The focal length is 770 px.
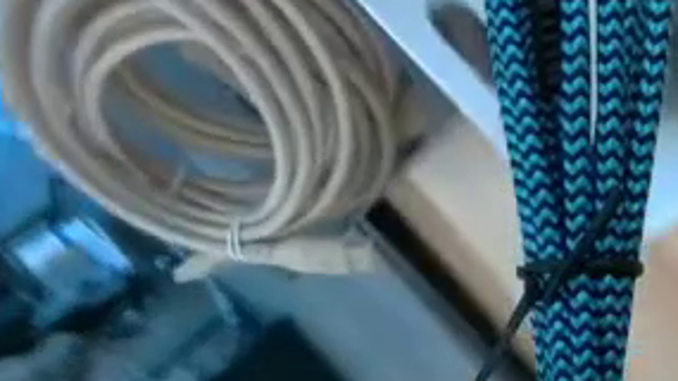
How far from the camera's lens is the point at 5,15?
0.340 meters

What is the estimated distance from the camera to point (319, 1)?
1.006 feet

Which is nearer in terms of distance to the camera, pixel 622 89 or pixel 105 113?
pixel 622 89

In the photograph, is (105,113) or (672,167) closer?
(672,167)

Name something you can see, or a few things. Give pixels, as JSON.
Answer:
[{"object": "blue cable", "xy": [574, 213]}]

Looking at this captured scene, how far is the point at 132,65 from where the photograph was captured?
39.2cm

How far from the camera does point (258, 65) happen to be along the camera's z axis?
0.987 ft

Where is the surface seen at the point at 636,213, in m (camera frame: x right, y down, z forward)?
(0.034, 0.002, 0.084)

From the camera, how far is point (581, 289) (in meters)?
0.085

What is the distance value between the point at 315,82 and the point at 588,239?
229 millimetres

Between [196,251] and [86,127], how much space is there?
70mm

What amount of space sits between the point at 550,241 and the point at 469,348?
384 mm

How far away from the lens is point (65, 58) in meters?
0.345

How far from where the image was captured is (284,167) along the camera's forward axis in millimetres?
321

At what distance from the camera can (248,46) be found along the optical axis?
0.978 ft

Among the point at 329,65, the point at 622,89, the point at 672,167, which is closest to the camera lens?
the point at 622,89

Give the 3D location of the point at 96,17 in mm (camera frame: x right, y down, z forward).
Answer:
(-88, -64, 328)
